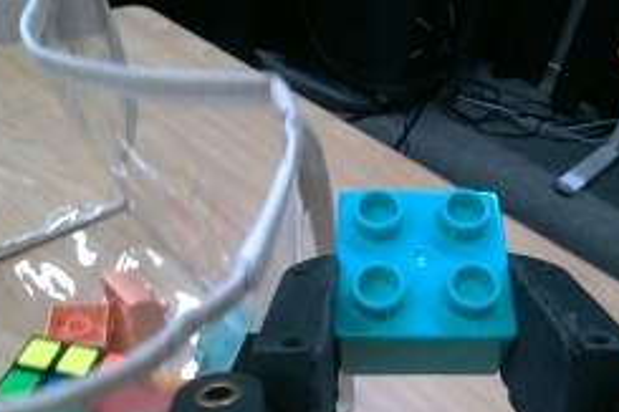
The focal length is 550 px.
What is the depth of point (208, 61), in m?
0.60
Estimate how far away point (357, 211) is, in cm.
8.9
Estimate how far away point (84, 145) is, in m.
0.47
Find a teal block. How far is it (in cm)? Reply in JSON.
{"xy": [425, 322], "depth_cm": 8.3}
